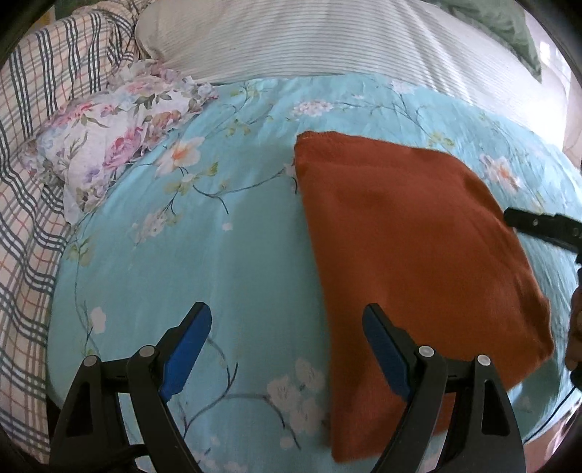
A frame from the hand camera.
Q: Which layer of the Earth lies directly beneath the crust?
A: The mantle
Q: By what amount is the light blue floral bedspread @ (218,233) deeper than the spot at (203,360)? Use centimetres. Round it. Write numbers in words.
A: Seven centimetres
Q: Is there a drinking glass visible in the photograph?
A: No, there is not.
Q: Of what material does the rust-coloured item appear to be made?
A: Fabric
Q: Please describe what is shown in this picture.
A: A rust-orange cloth lies on a light blue floral bedspread, with a floral pillow and checked fabric to the left and black gripper fingers in the foreground.
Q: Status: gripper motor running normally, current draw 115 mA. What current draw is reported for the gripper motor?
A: 115 mA
